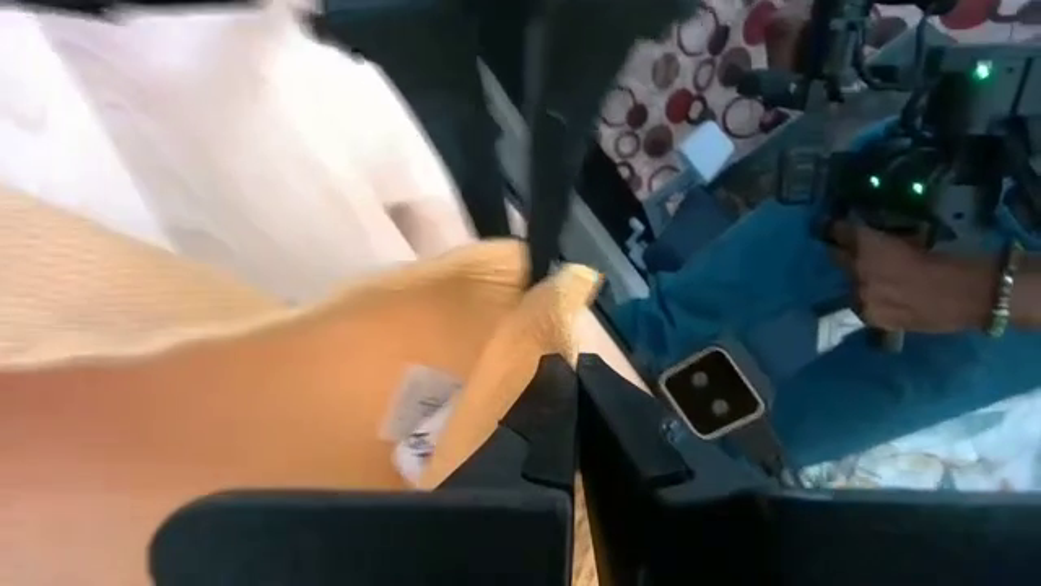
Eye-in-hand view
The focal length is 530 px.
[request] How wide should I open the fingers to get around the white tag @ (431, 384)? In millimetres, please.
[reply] 13 millimetres
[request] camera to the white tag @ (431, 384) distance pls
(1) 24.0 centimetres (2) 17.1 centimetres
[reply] 2
